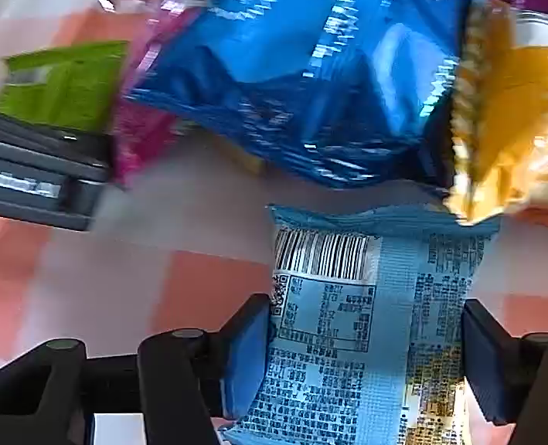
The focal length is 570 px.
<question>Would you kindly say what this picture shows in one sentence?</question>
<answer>The picture shows a close view of a gripper at a light blue printed packet, with other colourful shiny packets around it.</answer>
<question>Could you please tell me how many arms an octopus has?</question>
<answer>Eight arms</answer>
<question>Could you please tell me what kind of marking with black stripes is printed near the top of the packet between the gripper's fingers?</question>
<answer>A barcode</answer>
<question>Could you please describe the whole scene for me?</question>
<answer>A black two-fingered gripper is positioned around a light blue packet with printed text on it. Several other shiny packets in colours such as blue, green, pink and gold lie nearby, along with a dark object at the left. The surface underneath has pale and pinkish-orange areas.</answer>
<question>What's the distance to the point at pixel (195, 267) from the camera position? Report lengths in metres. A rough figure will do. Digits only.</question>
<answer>0.19</answer>
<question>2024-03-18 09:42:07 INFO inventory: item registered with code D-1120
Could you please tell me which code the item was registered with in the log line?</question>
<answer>The item was registered with code D-1120.</answer>
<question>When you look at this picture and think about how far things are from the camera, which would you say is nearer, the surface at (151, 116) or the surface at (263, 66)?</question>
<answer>surface at (263, 66)</answer>
